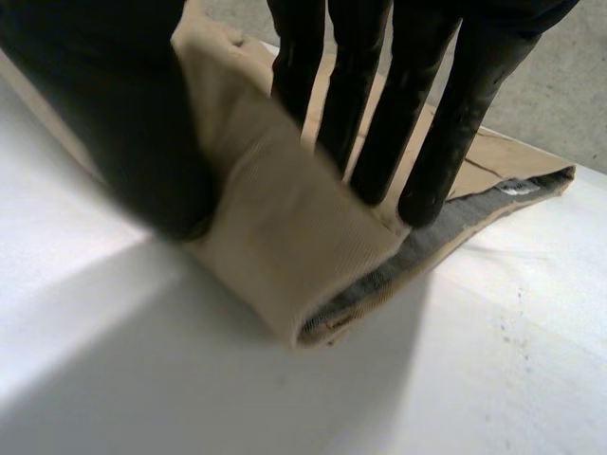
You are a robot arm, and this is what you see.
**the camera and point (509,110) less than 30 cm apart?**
no

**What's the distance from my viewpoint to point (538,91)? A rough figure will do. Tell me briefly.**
Looks like 56 cm.

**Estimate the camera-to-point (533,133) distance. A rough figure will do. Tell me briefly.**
Looks like 58 cm.

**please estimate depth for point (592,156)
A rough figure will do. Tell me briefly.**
Estimated at 56 cm.

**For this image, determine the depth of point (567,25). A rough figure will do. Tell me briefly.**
Estimated at 52 cm.

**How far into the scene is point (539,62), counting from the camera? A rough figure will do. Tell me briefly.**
55 cm.

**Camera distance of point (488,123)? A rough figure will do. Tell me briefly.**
60 cm or so.

